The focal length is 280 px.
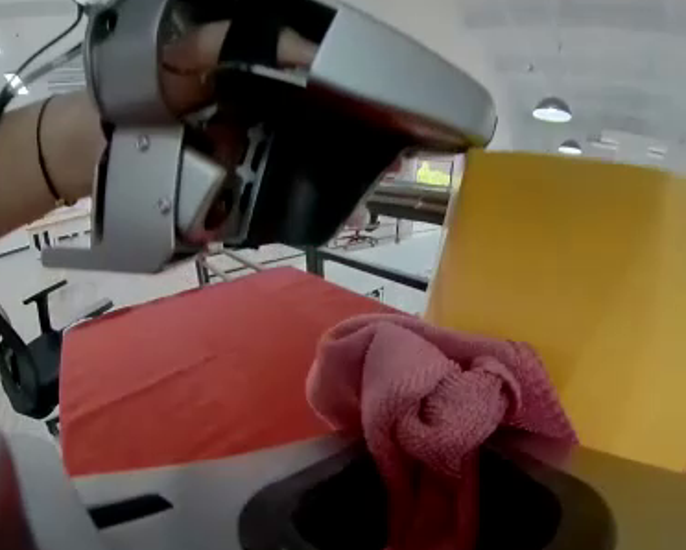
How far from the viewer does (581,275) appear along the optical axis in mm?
64

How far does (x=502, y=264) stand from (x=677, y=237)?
5.9 centimetres

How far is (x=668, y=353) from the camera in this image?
0.149 ft

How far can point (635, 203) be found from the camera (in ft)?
0.170

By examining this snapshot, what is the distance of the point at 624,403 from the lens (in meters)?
0.053

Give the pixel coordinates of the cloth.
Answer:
(434,397)

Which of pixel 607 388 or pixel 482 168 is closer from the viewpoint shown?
pixel 607 388

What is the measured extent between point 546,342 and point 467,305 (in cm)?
3.0

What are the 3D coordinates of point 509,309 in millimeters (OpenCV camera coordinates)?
(54, 11, 79)

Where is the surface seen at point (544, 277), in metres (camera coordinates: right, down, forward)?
(0.062, 0.001, 0.071)

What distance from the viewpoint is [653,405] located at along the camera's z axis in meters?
0.047

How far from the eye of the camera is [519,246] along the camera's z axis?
0.077 meters

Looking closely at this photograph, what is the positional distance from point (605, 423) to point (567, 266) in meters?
0.055

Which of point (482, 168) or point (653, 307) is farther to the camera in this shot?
point (482, 168)

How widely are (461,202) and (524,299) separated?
0.136 feet

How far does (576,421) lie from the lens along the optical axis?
6.1cm

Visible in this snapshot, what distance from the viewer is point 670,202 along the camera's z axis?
0.045 metres
